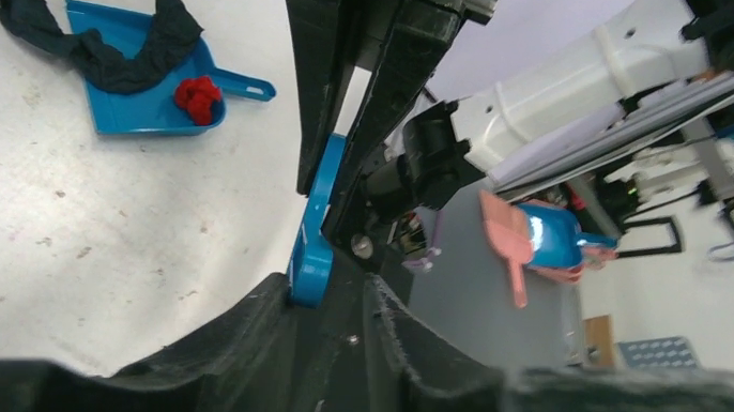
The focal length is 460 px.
Give me the range from the camera to the black strip seen at column 94, row 58. Report lengths in centimeters.
About 35.7 cm.
Along the gripper's pointing direction, how far is the fingertip plane from the dustpan seen at column 132, row 117? Report lengths in centimeters.
Approximately 22.7 cm.
Camera view: the black strip seen at column 94, row 58 left or right of the gripper?
Easy: left.
Should the jaws be shifted right to match up with the dustpan seen at column 132, row 117? True or false?
False.
